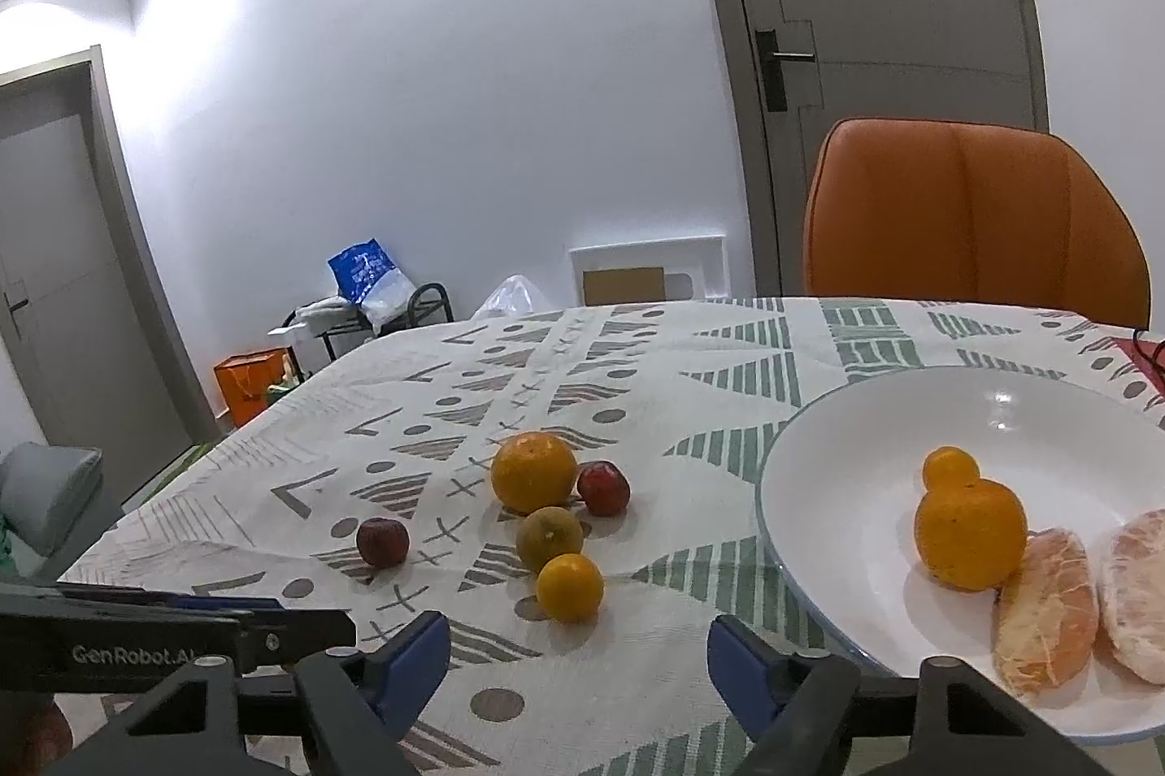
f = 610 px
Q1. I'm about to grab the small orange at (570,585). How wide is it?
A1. 25 mm

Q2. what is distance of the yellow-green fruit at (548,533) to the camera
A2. 244 mm

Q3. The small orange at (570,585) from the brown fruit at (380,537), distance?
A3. 102 mm

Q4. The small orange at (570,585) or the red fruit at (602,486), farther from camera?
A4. The red fruit

